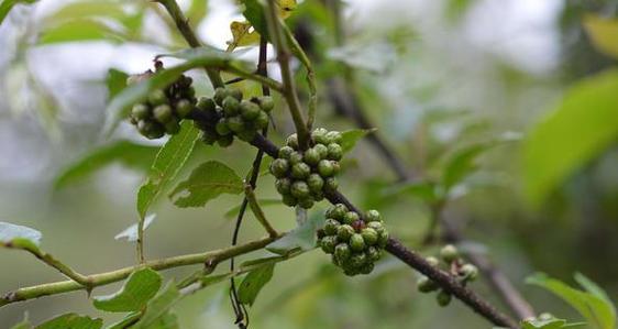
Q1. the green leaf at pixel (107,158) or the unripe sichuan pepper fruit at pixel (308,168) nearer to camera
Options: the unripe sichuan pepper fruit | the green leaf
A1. the unripe sichuan pepper fruit

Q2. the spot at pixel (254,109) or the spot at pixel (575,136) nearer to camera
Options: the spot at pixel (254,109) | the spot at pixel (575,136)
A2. the spot at pixel (254,109)

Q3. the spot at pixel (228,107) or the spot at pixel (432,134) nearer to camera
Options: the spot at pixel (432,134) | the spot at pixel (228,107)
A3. the spot at pixel (228,107)

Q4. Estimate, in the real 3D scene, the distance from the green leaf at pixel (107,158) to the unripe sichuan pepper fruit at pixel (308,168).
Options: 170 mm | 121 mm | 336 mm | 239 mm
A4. 170 mm

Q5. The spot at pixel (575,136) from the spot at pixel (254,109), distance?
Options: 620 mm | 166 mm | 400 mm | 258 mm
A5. 258 mm

